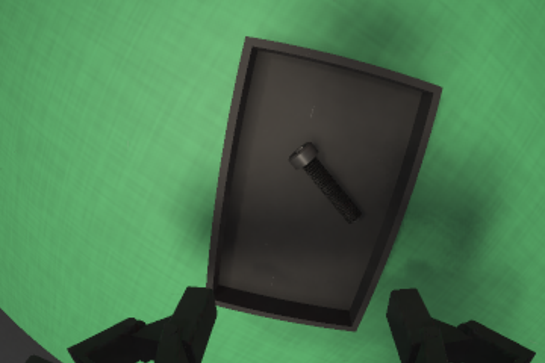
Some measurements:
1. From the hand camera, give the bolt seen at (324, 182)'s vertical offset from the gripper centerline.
About 0.039 m up.
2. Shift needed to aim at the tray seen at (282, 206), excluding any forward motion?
Correction is 0.009 m to the left and 0.024 m up.
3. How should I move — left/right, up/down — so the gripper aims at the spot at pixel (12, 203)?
Just 0.212 m to the left and 0.017 m up.
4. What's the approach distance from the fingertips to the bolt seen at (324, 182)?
Roughly 0.032 m ahead of the tips.
